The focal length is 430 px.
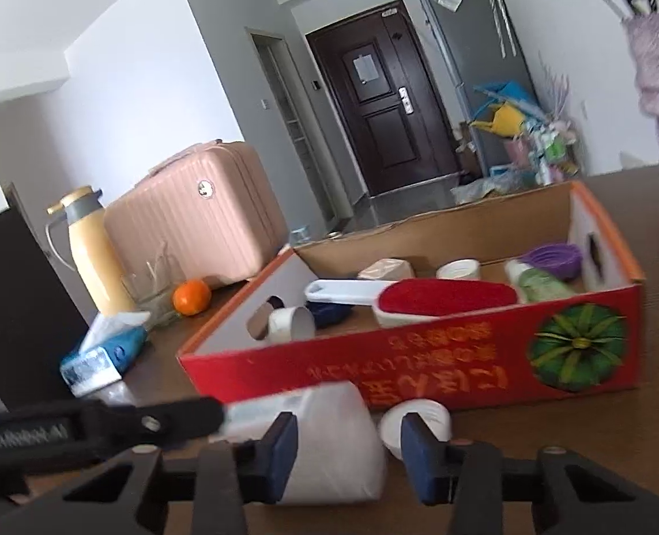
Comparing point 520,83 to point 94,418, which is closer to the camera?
point 94,418

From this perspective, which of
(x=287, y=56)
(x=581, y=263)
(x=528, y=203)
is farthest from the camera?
(x=287, y=56)

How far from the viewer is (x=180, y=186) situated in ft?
2.15

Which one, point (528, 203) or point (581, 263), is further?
point (528, 203)

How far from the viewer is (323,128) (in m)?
4.27

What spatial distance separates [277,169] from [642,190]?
2936mm

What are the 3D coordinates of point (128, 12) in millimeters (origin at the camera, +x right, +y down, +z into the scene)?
(-1529, -1994, 2594)

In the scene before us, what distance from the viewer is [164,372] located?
490 millimetres

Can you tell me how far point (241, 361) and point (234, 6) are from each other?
146.97 inches

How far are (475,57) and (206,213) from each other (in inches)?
104.65

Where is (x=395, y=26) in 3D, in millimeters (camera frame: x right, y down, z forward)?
(681, -2675, 4132)

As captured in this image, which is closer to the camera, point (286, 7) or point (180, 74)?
point (180, 74)

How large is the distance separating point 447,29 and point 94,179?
301.9 centimetres

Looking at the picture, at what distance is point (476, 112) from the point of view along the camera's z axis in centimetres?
271.0

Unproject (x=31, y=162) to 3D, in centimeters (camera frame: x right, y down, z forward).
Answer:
(-288.6, -111.5, 335.0)

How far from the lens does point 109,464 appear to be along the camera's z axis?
0.08 m

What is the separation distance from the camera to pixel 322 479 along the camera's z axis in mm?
199

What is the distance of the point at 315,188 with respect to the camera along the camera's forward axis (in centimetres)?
385.7

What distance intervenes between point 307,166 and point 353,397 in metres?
3.74

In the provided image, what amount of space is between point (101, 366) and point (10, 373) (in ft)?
0.46

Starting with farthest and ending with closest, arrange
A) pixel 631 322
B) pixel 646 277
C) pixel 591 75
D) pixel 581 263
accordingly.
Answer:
pixel 591 75 > pixel 581 263 > pixel 646 277 > pixel 631 322

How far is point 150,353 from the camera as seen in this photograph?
1.918 ft

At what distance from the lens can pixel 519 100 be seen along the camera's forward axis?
2.17 m
